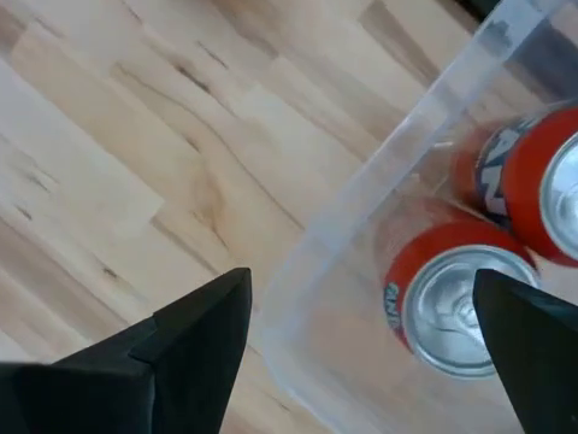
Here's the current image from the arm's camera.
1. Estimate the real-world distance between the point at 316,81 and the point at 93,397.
I'd say 24.4 cm.
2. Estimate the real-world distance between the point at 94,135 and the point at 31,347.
I'd say 18.1 cm.
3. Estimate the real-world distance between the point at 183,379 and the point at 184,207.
I'd say 23.1 cm.
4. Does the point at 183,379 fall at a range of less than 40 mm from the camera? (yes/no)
no
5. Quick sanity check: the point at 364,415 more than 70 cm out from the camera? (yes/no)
no
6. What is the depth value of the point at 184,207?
Somewhere near 29.0 cm.
